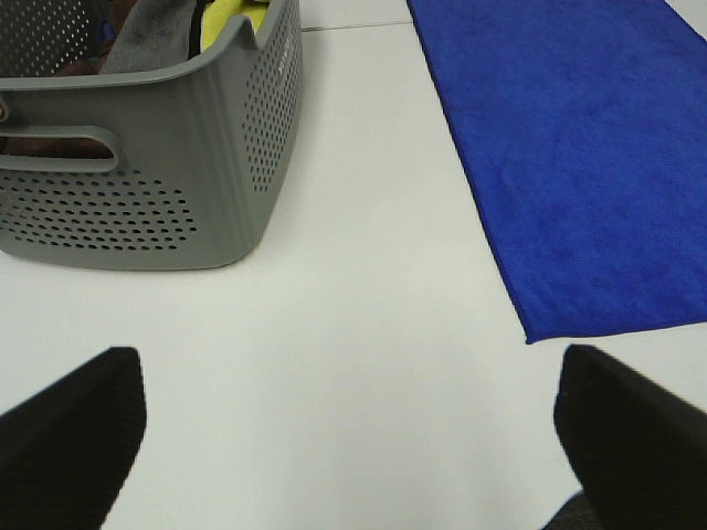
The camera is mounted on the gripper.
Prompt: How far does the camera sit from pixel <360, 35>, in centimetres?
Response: 69.3

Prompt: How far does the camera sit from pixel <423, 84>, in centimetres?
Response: 62.1

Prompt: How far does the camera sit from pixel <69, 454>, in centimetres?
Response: 9.1

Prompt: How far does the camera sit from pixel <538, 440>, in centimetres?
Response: 36.1

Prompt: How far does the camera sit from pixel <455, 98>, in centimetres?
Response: 59.8

